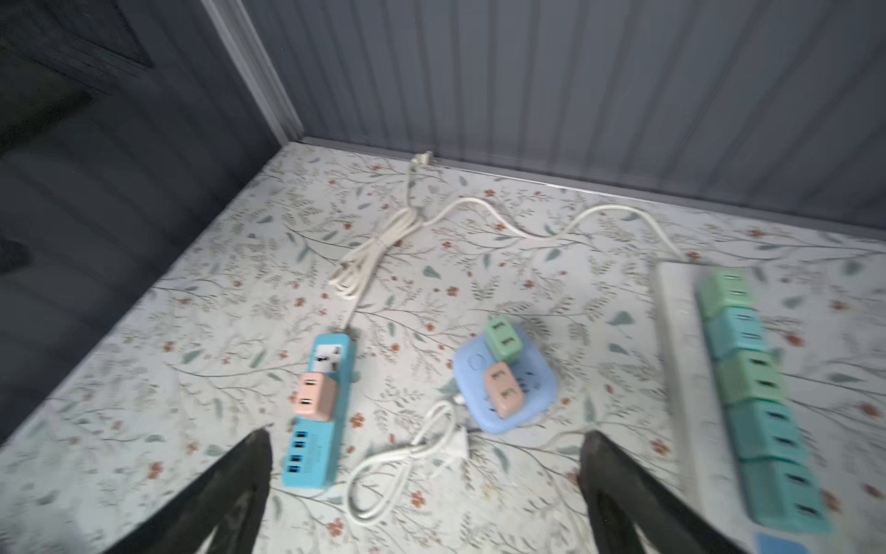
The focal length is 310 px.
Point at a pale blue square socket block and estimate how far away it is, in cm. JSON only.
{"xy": [733, 331], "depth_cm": 29.2}
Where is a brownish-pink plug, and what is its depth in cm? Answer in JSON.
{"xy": [503, 387], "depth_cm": 29.7}
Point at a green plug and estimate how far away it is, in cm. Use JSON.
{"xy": [503, 339], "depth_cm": 32.2}
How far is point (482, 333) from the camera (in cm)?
40.9
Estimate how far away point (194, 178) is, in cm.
60.5
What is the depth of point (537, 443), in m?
0.333
